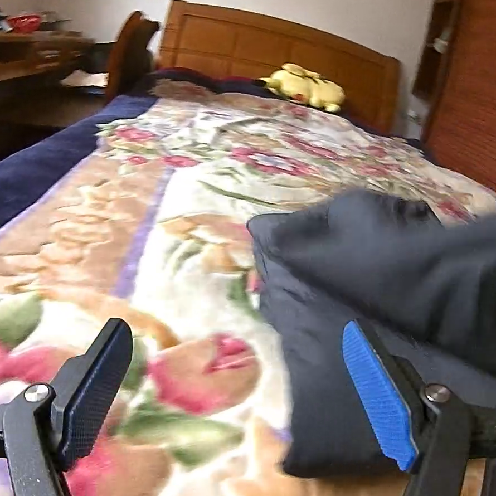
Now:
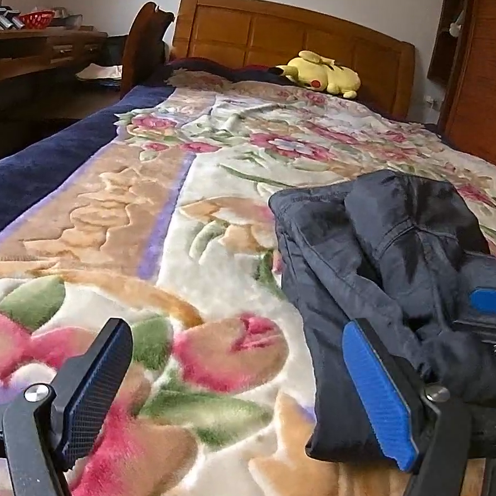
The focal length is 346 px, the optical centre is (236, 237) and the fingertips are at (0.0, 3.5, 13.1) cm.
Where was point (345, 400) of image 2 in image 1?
[322, 416]
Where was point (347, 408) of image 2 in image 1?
[323, 424]
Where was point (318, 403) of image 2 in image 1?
[293, 421]
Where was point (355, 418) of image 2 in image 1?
[331, 434]
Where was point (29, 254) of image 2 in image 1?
[8, 270]
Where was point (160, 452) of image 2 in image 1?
[136, 471]
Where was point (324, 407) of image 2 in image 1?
[300, 425]
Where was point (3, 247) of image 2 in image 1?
out of view
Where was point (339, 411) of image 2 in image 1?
[314, 428]
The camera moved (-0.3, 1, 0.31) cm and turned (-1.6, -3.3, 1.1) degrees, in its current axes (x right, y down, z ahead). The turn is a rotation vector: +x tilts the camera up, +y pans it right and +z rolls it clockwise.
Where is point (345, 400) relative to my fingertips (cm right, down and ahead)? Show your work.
In image 1: (322, 416)
Lens distortion: too large to triangulate
Depth ≈ 14.9 cm
Right of the camera ≈ 5.3 cm
Down from the camera ≈ 7.9 cm
Offset = (right, down, depth) - fingertips = (5.3, 7.9, 14.9) - (0.0, 3.5, 13.1) = (5.3, 4.4, 1.8) cm
Is that point where the fingertips would close? no
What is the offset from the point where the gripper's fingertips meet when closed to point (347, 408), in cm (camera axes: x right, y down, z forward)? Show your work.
In image 1: (323, 424)
Lens distortion: too large to triangulate
Depth ≈ 14.5 cm
Right of the camera ≈ 5.3 cm
Down from the camera ≈ 8.2 cm
Offset = (right, down, depth) - fingertips = (5.3, 8.2, 14.5) - (0.0, 3.5, 13.1) = (5.3, 4.7, 1.4) cm
Is that point where the fingertips would close? no
